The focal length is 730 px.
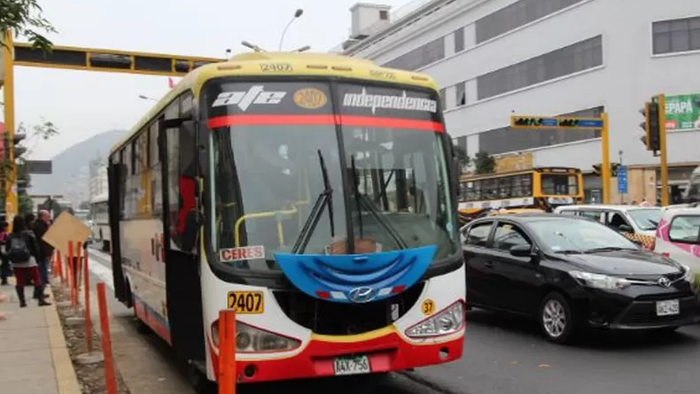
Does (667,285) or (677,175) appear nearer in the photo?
(667,285)

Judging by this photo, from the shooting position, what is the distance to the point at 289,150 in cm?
604

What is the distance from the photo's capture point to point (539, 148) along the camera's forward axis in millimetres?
47504

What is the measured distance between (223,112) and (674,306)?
5.59 meters

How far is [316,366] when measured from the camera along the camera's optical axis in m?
5.79

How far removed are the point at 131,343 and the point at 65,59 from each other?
10306 mm

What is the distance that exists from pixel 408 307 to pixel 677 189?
3648 centimetres

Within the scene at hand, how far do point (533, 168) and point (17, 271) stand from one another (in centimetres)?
2340

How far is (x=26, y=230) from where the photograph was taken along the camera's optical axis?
13.8 meters

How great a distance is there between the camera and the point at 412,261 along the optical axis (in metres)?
5.88

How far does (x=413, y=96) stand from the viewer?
6566mm

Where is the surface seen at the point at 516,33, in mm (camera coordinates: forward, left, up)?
(49182, -11207, 11057)

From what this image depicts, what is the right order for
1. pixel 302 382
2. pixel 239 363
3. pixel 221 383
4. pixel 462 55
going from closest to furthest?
1. pixel 221 383
2. pixel 239 363
3. pixel 302 382
4. pixel 462 55

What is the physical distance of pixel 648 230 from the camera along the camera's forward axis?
1471cm

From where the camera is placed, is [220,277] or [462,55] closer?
[220,277]

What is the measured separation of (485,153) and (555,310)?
4093 centimetres

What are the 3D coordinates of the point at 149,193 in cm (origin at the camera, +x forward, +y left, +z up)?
(836, 226, 4)

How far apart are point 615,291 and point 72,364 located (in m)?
6.25

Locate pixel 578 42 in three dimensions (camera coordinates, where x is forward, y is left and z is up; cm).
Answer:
(4376, -1373, 928)

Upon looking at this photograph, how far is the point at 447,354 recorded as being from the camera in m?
6.27

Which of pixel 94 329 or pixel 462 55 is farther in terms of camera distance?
pixel 462 55

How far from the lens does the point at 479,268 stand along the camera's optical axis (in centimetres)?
1027

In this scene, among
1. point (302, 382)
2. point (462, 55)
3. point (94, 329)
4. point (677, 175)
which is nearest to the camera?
point (302, 382)
